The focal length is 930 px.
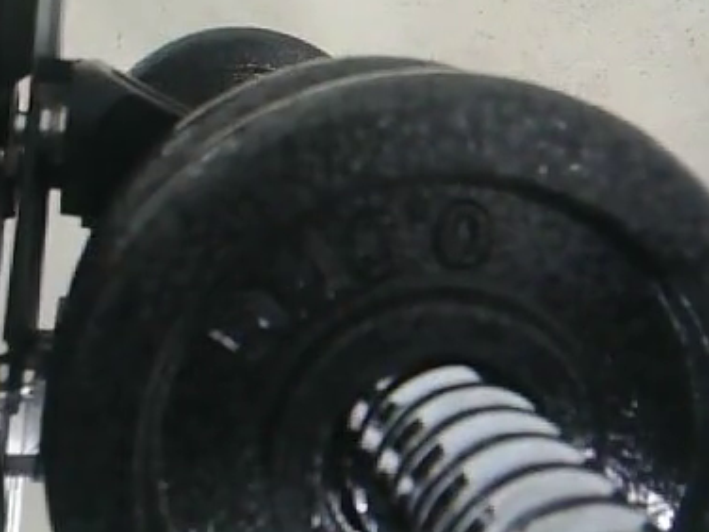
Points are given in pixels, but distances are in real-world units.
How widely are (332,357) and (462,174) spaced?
0.080ft

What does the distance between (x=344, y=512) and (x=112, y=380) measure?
2.9cm

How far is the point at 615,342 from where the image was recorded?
0.348 ft

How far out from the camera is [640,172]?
102mm

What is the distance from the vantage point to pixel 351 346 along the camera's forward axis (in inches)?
4.00

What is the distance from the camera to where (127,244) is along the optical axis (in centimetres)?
9.7

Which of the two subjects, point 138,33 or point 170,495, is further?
point 138,33

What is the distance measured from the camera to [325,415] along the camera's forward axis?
0.103m

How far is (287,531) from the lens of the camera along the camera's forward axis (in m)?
0.105

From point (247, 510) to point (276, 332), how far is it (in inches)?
0.77

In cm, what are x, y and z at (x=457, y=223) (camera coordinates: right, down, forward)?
(1.1, -0.5, 10.1)

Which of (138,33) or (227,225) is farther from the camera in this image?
(138,33)

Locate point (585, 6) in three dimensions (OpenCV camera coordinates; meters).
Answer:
(0.081, -0.091, 0.319)

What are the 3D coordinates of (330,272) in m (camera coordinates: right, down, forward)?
(-0.003, 0.001, 0.100)

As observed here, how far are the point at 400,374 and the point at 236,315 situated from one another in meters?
0.019

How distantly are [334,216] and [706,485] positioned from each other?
5.4 centimetres

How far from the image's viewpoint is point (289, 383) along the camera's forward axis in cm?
10.2

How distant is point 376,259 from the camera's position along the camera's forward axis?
100 millimetres

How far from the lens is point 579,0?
1.052 feet
